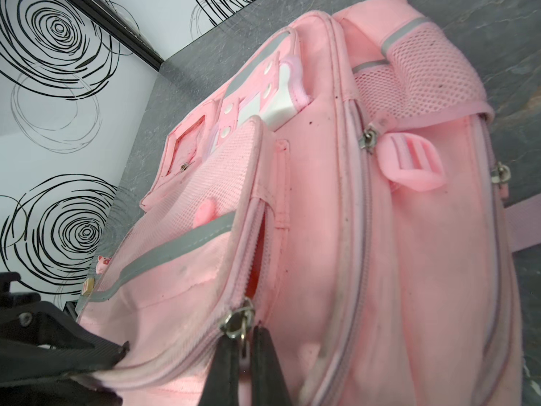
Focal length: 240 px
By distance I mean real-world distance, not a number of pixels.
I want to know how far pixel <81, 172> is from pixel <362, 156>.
about 30 inches
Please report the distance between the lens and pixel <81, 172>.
about 25 inches
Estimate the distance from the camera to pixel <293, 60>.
about 7 inches
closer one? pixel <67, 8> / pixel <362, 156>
pixel <362, 156>
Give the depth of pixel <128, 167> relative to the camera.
about 25 inches
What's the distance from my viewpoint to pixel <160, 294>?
about 5 inches
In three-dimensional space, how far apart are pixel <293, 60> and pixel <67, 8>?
about 31 inches
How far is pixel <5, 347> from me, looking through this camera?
about 4 inches
